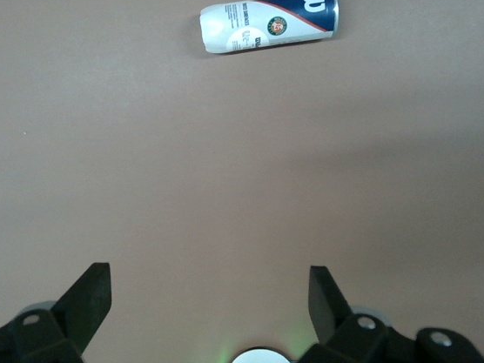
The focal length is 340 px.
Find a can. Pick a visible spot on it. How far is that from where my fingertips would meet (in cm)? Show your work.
Where the fingertips would meet: pixel (210, 285), depth ≈ 16.4 cm
Can: pixel (299, 16), depth ≈ 51.3 cm
Ahead = object depth − fingertip depth = 51.3 − 16.4 = 34.9 cm
Right of the fingertips ≈ 11.4 cm
Down from the fingertips ≈ -27.7 cm
Straight-line distance = √(ahead² + right² + down²) = √(34.9² + 11.4² + (-27.7)²) = 46.0 cm
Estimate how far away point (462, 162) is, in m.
0.621
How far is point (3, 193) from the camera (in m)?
0.673
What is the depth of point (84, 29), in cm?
59.8
